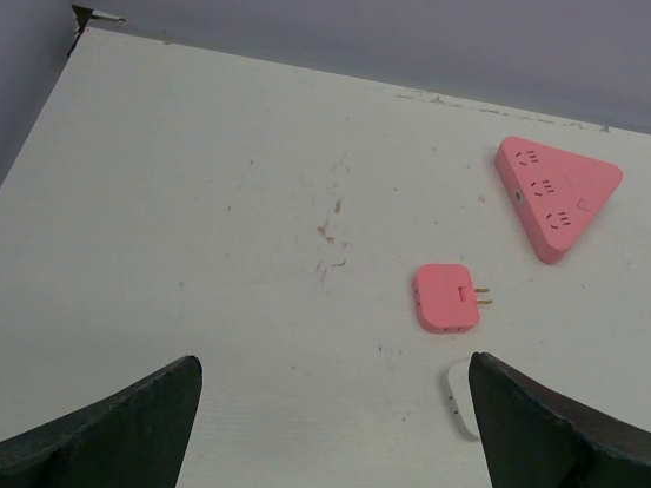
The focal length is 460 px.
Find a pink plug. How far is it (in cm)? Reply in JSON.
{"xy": [447, 297], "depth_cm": 42.3}
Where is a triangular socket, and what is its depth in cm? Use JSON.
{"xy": [557, 199], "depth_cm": 47.9}
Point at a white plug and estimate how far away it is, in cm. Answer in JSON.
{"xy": [460, 401], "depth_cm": 38.2}
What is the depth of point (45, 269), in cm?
38.5
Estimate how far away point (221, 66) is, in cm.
53.0
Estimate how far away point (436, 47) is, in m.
0.561
